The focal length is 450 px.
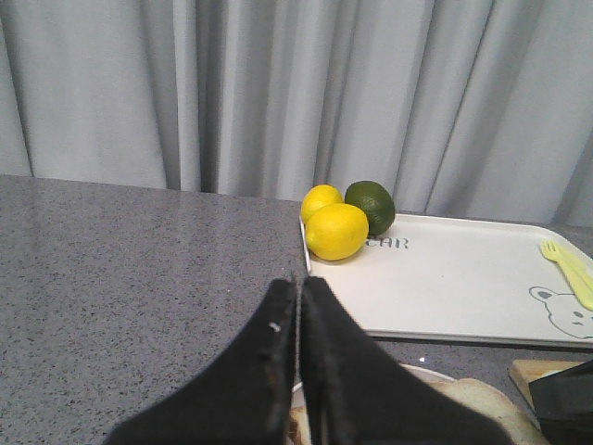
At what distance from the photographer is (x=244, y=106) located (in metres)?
0.66

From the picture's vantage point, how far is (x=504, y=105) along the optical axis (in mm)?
703

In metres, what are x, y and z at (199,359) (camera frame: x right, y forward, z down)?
(-0.079, 0.371, 0.128)

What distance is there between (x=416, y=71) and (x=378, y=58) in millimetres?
56

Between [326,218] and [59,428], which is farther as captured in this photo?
[326,218]

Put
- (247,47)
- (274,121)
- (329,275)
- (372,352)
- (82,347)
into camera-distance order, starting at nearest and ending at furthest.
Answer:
(372,352) < (82,347) < (329,275) < (247,47) < (274,121)

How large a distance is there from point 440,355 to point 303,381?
333 mm

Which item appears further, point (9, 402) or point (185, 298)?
point (185, 298)

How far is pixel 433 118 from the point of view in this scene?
2.189ft

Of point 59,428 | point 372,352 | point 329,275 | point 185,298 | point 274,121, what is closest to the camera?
point 372,352

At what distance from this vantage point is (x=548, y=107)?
0.70 meters

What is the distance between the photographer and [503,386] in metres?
0.38

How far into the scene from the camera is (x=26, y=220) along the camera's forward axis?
21.78 inches

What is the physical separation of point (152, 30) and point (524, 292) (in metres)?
0.57

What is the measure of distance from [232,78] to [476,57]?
343mm

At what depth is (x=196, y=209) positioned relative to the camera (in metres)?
0.63

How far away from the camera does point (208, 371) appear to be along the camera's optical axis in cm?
7.4

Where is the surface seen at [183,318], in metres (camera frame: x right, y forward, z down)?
(-0.103, 0.416, 0.106)

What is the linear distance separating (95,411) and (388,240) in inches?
15.75

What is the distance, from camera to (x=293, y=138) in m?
0.67

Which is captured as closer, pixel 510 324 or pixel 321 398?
pixel 321 398

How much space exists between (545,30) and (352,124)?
0.30m

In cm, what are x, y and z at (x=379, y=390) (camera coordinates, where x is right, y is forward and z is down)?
(1.2, 6.8, 2.8)
